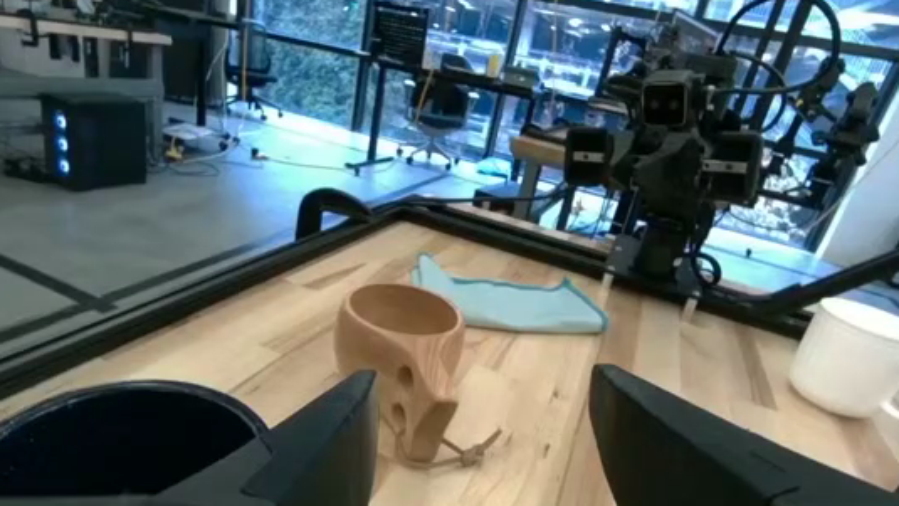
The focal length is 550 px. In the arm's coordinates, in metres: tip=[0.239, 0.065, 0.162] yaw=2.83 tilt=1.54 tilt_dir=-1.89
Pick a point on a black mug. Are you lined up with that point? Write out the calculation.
Black mug: at (89, 451)
Spot straight below the gripper: below the image
Gap right in the image ≈ -0.132 m
Gap up in the image ≈ 0.087 m
Image right, in the arm's axes = (cos(yaw), sin(yaw)) = (cos(2.83), sin(2.83)) = (-0.952, 0.307)
Image up, in the arm's axes = (-sin(yaw), cos(yaw)) = (-0.307, -0.952)
Move = gap right · image right + gap up · image up = -0.132 · (-0.952, 0.307) + 0.087 · (-0.307, -0.952) = (0.099, -0.123) m
New position = tip + move = (0.239, 0.065) + (0.099, -0.123) = (0.338, -0.058) m
Length of the move = √(0.099² + (-0.123)²) = 0.158 m
Lined up (within 0.02 m)? 0.158 ≥ 0.02, so no
